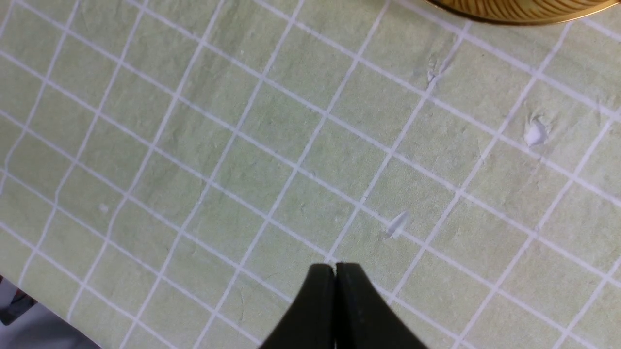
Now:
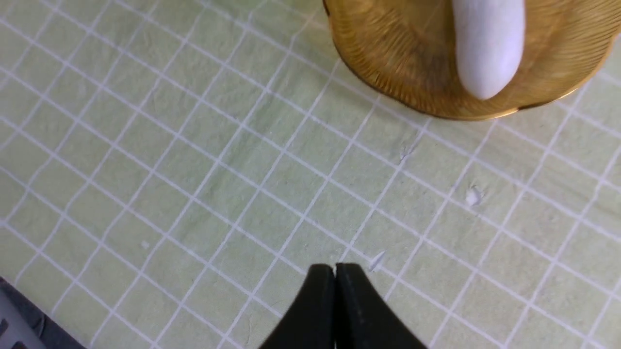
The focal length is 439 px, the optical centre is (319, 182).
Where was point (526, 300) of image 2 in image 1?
[602, 272]
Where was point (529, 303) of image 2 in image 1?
[606, 276]
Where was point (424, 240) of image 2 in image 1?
[461, 195]
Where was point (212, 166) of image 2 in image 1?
[170, 103]
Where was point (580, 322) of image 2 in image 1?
out of view
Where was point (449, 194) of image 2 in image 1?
[500, 130]
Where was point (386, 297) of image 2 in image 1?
[408, 272]
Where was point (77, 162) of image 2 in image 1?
[7, 105]
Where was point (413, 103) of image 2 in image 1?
[446, 1]
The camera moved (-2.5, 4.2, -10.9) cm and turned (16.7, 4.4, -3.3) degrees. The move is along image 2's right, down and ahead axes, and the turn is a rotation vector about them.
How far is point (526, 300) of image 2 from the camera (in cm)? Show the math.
Match in image 1: (602, 272)
Lens distortion: small
Without the rotation = (602, 272) rotated by (-16.7, -4.4, 3.3) degrees = (575, 427)
Shift in y = 427 - 300 = 127 px
Pixels from centre = 427 - 182 = 245 px
Depth = (focal length × move down - pixels from centre × move ahead) / shift = (439 × 4.2 - 245 × (-10.9)) / 127 = (1843.8 - (-2670.5)) / 127 = 4514.3 / 127 = 35.5 cm
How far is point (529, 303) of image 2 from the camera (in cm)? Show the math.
Match in image 1: (606, 276)
Lens distortion: small
Without the rotation = (606, 276) rotated by (-16.7, -4.4, 3.3) degrees = (580, 432)
Shift in y = 432 - 303 = 129 px
Pixels from centre = 432 - 182 = 250 px
Depth = (focal length × move down - pixels from centre × move ahead) / shift = (439 × 4.2 - 250 × (-10.9)) / 129 = (1843.8 - (-2725)) / 129 = 4568.8 / 129 = 35.4 cm
